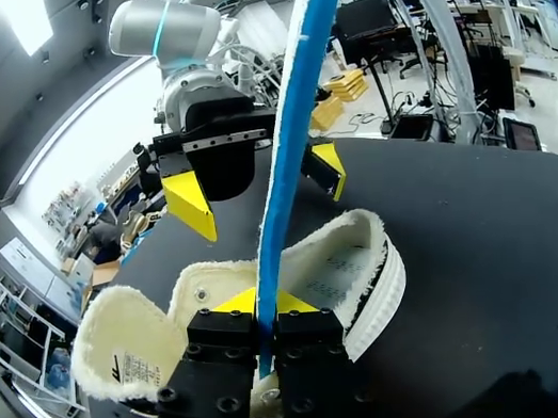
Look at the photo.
1. Quick one: depth of the insole at (284, 161)?
6.3 cm
2. Range to the surface at (125, 269)?
48.1 cm
3. Could you estimate how far the surface at (117, 119) is from the camera?
323.0 cm
4. From the camera, how far is the surface at (427, 346)?
10.4 cm
5. Let me know the depth of the surface at (277, 245).
7.8 cm
6. Camera-to-surface at (320, 373) range?
6.1 cm
7. Who's closer to the camera, the surface at (356, 237) or the surface at (132, 91)?
The surface at (356, 237)
8. Please determine how far apart the surface at (427, 346) and the insole at (284, 161) are.
14.7 cm
